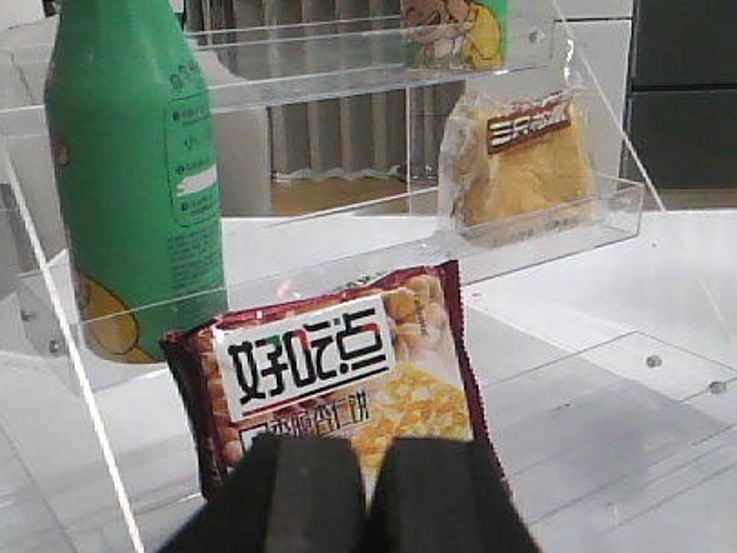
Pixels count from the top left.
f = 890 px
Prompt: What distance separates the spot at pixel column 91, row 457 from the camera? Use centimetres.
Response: 50.2

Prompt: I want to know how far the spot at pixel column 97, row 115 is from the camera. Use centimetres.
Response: 34.6

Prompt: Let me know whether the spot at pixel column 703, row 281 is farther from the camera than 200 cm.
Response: Nope.

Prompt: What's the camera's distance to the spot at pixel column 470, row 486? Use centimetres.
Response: 10.2

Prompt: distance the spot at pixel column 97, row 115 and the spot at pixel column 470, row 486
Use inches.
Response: 11.1

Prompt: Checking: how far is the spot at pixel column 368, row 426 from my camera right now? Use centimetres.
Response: 37.7

